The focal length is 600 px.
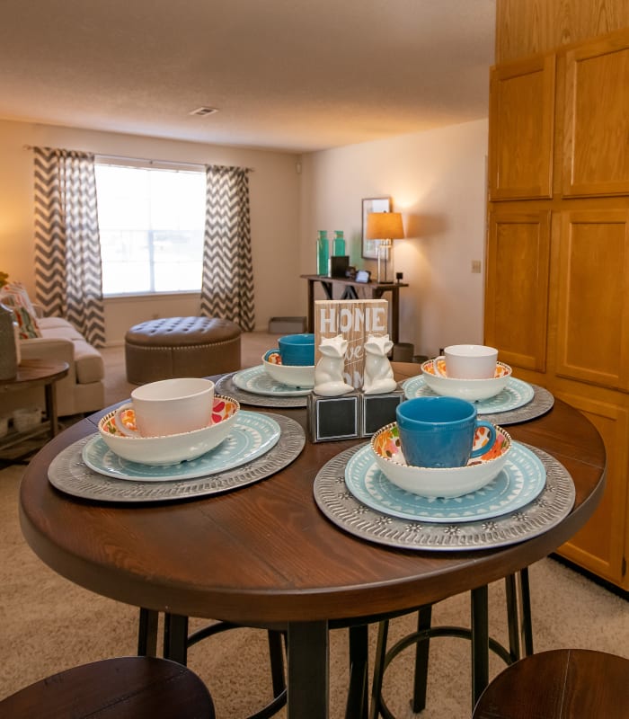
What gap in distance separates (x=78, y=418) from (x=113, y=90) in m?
2.43

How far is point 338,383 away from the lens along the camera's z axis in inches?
42.2

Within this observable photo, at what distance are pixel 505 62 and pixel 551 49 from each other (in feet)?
0.58

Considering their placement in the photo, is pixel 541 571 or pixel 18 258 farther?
pixel 18 258

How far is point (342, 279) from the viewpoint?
20.7 feet

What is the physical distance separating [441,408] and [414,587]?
31 centimetres

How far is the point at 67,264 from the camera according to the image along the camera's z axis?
6336mm

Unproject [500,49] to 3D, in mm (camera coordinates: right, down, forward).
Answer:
(717, -1190, 2293)

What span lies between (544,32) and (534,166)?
474 mm

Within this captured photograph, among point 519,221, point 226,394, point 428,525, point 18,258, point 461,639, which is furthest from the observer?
point 18,258

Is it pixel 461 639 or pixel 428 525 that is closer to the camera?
pixel 428 525

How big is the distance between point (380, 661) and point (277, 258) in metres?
6.89

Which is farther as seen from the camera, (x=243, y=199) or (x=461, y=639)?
(x=243, y=199)

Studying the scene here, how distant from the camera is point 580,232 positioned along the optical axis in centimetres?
201

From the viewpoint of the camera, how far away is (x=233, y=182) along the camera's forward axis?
7.33 m

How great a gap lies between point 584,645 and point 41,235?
6095 millimetres

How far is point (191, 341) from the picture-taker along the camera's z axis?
184 inches

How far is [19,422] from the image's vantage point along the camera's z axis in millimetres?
3566

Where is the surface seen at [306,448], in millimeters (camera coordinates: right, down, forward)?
(-13, 154, 1025)

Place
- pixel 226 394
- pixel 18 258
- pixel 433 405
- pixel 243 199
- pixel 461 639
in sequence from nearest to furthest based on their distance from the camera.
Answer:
pixel 433 405 < pixel 226 394 < pixel 461 639 < pixel 18 258 < pixel 243 199

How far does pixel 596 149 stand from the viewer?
1.91 metres

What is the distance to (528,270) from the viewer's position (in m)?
2.21

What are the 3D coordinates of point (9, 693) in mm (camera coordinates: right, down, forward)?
(-837, 916, 1638)
